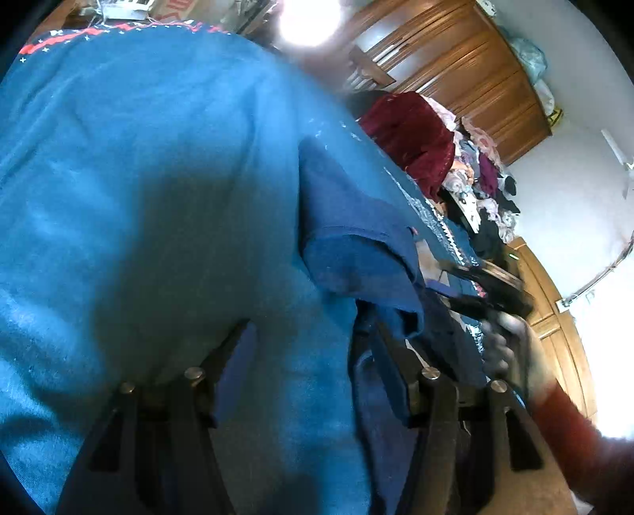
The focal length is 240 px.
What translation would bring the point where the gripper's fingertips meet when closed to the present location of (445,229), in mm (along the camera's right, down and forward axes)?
(693, -217, 1013)

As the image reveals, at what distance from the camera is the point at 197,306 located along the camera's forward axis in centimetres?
10.3

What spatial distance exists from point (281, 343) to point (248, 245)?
5.9 cm

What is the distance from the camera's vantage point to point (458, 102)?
4.715 ft

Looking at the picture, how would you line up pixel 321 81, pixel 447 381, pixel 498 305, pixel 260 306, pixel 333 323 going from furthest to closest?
pixel 321 81 > pixel 498 305 > pixel 333 323 > pixel 260 306 > pixel 447 381

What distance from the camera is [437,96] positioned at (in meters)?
1.458

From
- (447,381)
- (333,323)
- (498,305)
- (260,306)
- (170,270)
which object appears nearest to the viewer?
(447,381)

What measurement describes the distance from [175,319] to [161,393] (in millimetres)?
38

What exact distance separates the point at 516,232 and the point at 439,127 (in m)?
1.022

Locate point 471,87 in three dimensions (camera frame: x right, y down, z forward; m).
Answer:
(1.315, -1.483, 1.307)

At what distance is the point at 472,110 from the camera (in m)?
1.449

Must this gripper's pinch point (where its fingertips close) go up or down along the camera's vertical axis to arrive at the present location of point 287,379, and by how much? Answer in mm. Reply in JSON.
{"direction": "down", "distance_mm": 22}

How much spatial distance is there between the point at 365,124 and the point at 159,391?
1.538m

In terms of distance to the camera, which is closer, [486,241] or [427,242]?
[427,242]

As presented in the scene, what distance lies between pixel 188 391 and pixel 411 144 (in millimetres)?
1572

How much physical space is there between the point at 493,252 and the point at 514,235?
284 millimetres

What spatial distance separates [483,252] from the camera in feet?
4.570

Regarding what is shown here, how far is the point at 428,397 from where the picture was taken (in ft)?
0.215

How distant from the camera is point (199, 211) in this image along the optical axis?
129mm

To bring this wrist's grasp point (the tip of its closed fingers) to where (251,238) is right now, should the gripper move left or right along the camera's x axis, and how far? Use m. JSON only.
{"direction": "left", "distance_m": 0.038}

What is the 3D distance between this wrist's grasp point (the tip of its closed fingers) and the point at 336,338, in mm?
22

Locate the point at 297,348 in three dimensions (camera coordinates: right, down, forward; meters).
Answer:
(-0.009, 0.045, 0.124)

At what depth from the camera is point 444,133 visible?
1197 mm

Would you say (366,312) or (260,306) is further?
(366,312)

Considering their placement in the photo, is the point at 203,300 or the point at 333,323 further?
the point at 333,323

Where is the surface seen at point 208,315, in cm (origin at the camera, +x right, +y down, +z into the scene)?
(-5.0, 2.4, 10.4)

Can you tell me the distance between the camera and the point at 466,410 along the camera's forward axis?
2.37 inches
